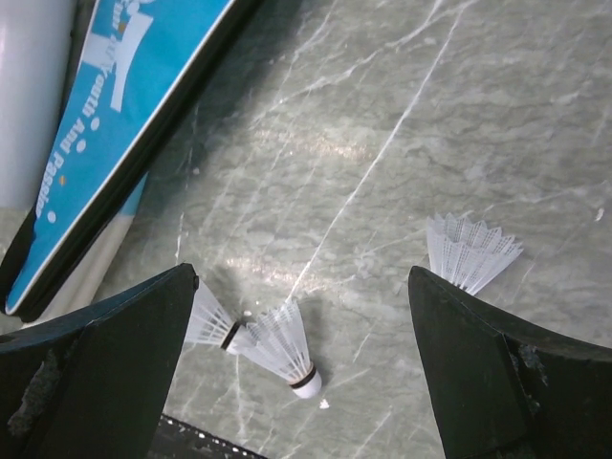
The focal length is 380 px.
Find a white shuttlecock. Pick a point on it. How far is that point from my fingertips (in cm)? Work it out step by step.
Where the fingertips would meet: at (299, 274), depth ≈ 14.9 cm
White shuttlecock: at (469, 252), depth ≈ 28.2 cm
Forward = object depth − fingertip depth = 28.2 − 14.9 = 13.3 cm
Right of the fingertips ≈ 12.3 cm
Down from the fingertips ≈ 0.1 cm
Straight-line distance = √(forward² + right² + down²) = √(13.3² + 12.3² + 0.1²) = 18.1 cm
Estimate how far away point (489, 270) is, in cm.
27.0
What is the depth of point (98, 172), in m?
0.315
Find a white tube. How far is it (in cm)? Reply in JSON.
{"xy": [34, 26], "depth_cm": 34.4}
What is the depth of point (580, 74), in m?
0.257
